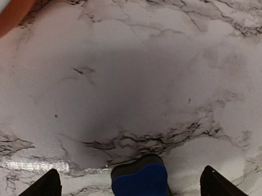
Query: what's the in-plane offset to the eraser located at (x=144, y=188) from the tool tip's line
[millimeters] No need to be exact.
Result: right: 9mm and down: 11mm
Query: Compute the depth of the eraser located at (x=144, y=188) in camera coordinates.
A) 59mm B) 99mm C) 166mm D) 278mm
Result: B
